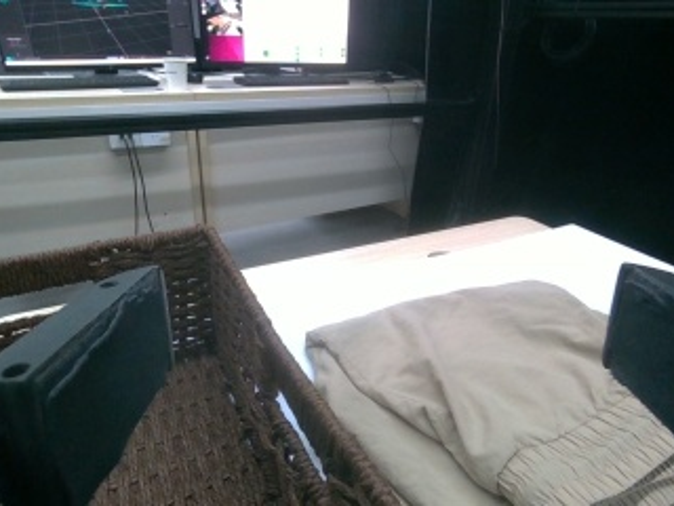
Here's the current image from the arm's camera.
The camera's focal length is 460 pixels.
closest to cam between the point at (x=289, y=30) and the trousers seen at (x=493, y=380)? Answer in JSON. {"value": "trousers seen at (x=493, y=380)"}
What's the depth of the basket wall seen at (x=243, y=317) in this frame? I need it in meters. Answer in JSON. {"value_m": 0.302}
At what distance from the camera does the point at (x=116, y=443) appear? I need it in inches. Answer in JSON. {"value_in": 2.9}
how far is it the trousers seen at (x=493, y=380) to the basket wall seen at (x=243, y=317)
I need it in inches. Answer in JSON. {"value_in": 8.8}
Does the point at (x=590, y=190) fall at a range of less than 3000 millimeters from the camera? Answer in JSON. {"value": true}
